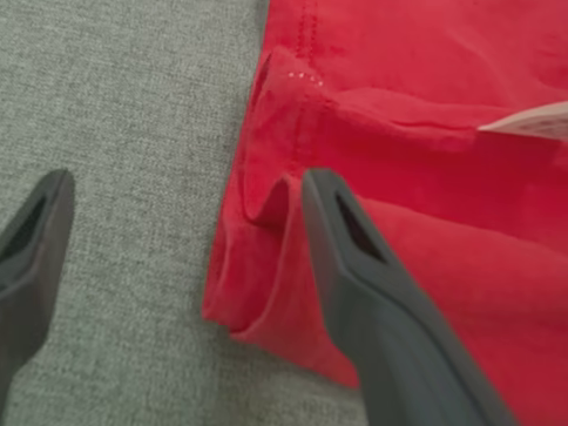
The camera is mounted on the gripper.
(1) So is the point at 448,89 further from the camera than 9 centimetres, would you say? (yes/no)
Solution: yes
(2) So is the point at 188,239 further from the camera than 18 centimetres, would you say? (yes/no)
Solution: no
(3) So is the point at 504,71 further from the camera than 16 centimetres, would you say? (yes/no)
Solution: yes
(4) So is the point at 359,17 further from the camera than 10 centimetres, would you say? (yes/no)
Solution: yes
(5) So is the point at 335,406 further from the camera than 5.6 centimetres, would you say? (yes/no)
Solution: yes
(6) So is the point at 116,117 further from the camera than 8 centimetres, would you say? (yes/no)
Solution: yes
